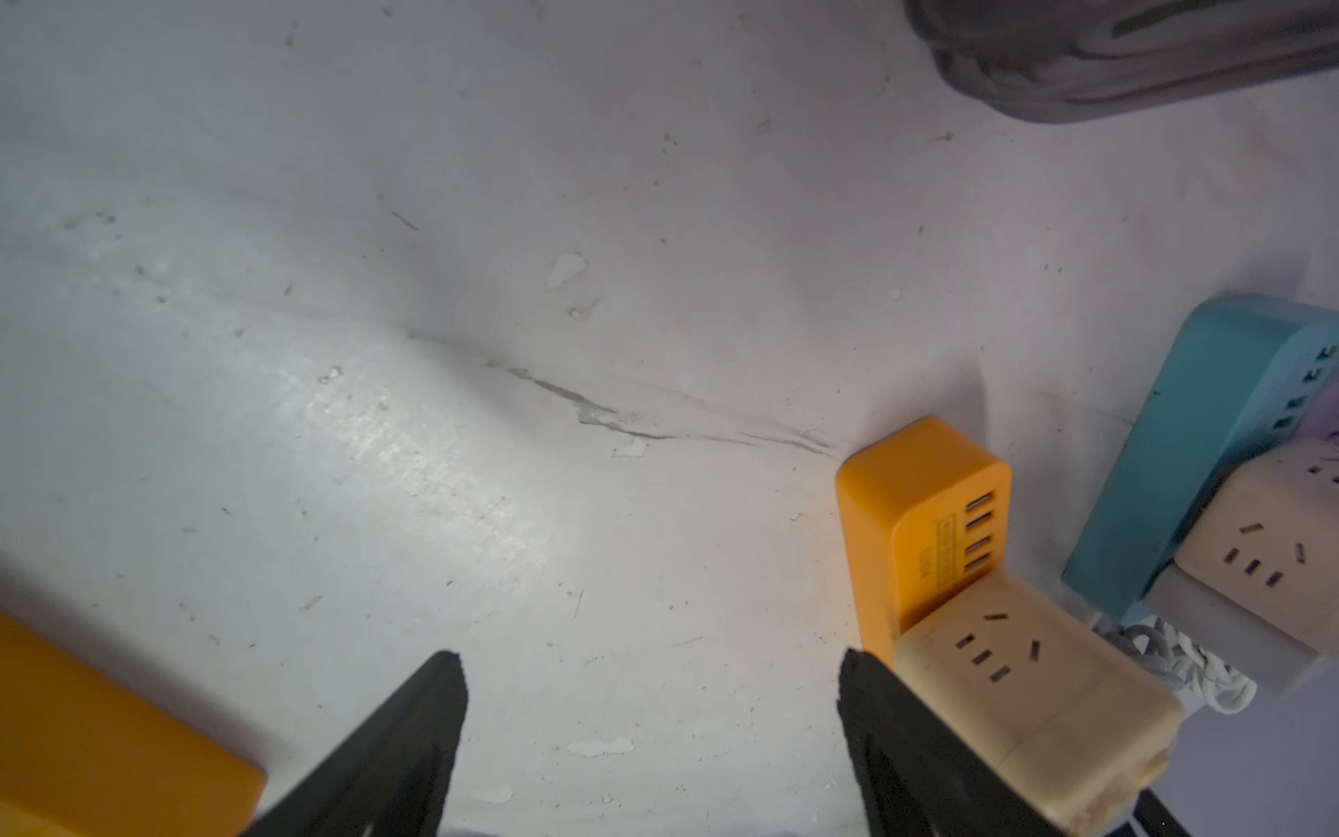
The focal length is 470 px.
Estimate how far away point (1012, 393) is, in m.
0.189
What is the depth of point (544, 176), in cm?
10.9
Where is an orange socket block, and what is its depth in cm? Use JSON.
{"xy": [923, 489], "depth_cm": 15.7}
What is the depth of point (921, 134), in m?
0.132
